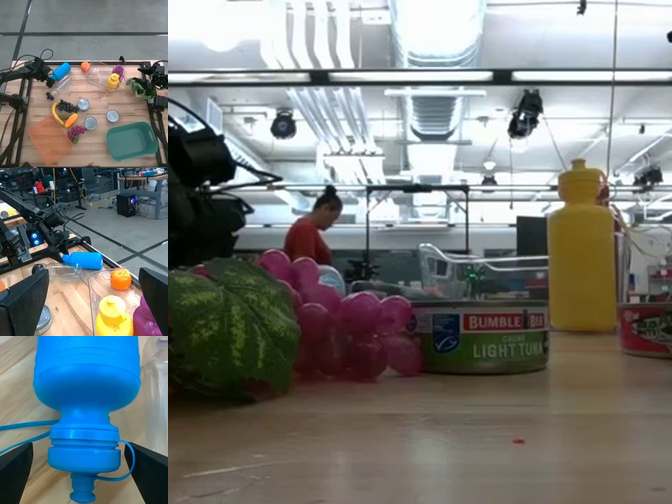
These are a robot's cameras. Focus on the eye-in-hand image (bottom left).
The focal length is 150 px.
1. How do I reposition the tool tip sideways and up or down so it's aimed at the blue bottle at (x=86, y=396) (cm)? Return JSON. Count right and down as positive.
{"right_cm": 0.1, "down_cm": -4.1}
